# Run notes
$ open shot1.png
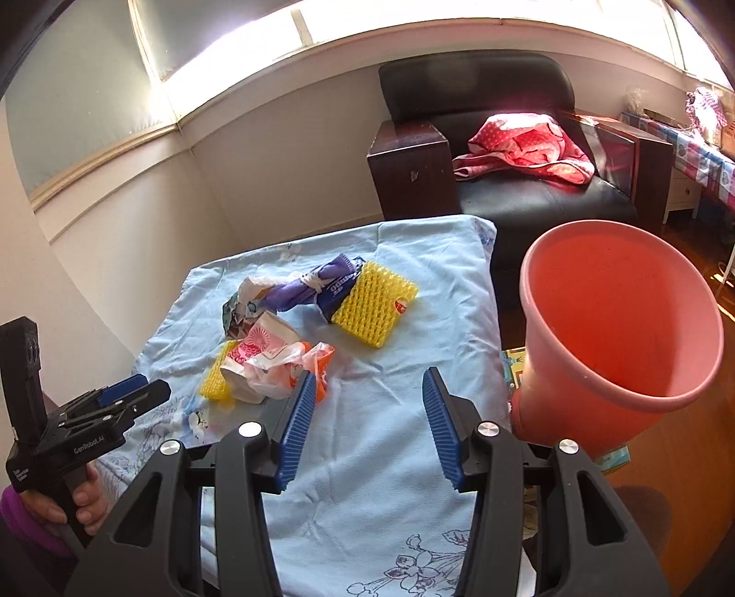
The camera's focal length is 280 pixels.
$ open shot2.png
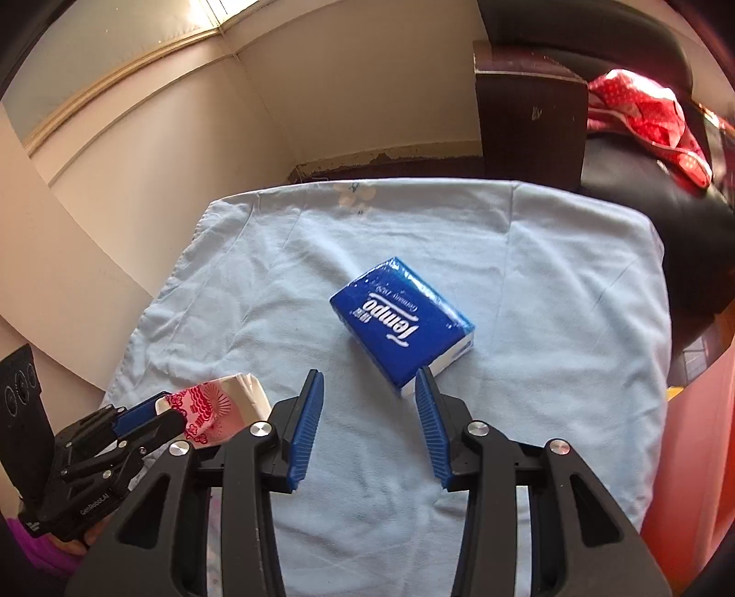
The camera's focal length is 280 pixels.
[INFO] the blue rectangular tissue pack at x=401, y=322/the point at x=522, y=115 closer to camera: The blue rectangular tissue pack at x=401, y=322
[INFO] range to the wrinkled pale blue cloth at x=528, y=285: 6.6 in
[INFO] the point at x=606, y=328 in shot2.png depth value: 5.1 in
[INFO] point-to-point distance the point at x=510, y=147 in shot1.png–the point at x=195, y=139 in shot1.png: 54.8 in
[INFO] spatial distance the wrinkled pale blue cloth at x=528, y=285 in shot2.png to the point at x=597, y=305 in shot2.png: 2.1 in
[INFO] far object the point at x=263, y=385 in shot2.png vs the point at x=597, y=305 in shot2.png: The point at x=263, y=385 in shot2.png
